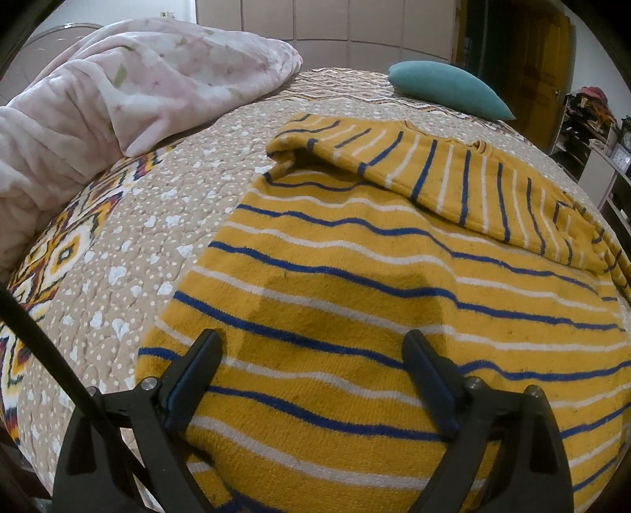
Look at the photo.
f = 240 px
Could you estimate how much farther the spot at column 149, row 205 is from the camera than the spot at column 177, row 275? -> Approximately 50 mm.
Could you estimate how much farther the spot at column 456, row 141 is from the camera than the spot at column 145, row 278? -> Approximately 145 mm.
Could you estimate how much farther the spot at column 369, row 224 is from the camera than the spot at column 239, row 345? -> Approximately 44 mm.
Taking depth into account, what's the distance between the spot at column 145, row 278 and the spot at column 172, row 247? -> That's roughly 30 mm.
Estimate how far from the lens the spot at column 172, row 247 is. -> 151 mm, roughly.
